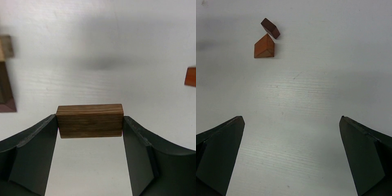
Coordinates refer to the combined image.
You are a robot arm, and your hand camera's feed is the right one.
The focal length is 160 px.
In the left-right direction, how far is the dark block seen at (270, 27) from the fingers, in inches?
left by 1.5 in
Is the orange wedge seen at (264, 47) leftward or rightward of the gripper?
left
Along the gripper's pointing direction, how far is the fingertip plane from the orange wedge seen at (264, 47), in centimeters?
about 16.7 cm
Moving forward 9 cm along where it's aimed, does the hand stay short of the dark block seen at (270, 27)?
yes
